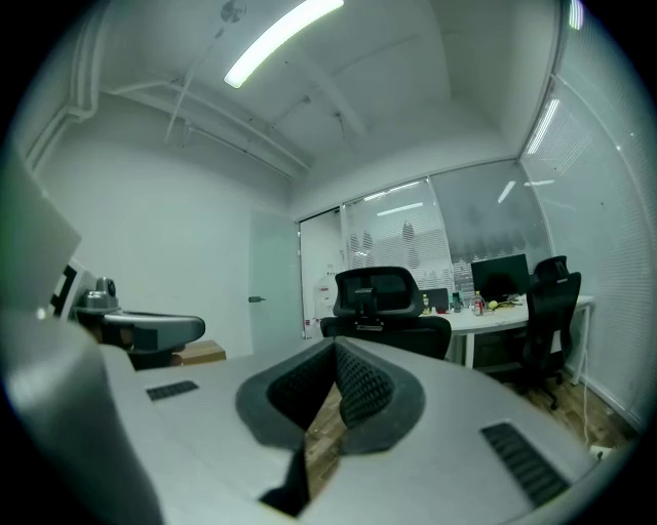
- which one closer to camera, the spot at [253, 168] or the spot at [215, 353]?
- the spot at [215, 353]
- what depth is the spot at [263, 199] at
No need to be exact. Don't use digits.
- eight feet
- Nearer to camera: the spot at [208, 342], or the spot at [234, 340]?
- the spot at [208, 342]
- Please tell me the depth of the spot at [415, 212] as seen from the camera. No need to be exact. Don't use digits.
- six feet
